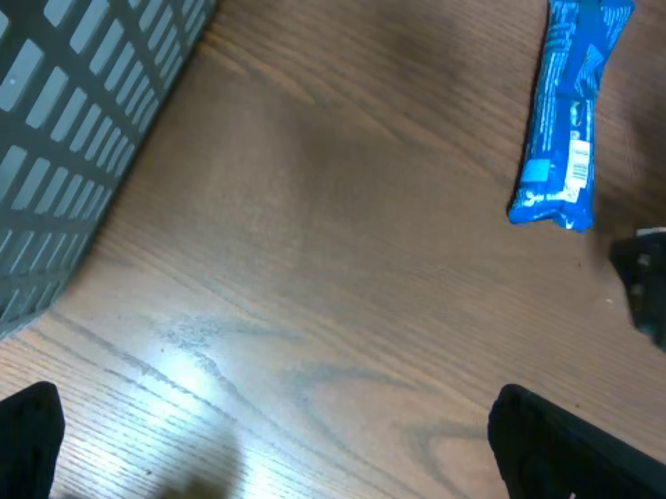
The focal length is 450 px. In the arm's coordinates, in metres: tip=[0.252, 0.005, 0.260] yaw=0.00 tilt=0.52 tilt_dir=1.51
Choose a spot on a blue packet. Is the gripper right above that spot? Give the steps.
Blue packet: pixel (586, 21)
Where the gripper would land: (261, 312)
Error right in the image ≈ 0.256 m
Error up in the image ≈ 0.234 m
Image right, in the arm's axes = (cos(yaw), sin(yaw)) = (cos(0.00), sin(0.00)) = (1.000, 0.000)
Image up, in the arm's axes = (-sin(yaw), cos(yaw)) = (0.000, 1.000)
Move = error right · image right + error up · image up = 0.256 · (1.000, 0.000) + 0.234 · (0.000, 1.000) = (0.256, 0.234) m
New position = tip + move = (0.252, 0.005) + (0.256, 0.234) = (0.508, 0.239) m
Distance to move = √(0.256² + 0.234²) = 0.347 m
Lined up (within 0.02 m)? 0.347 ≥ 0.02, so no
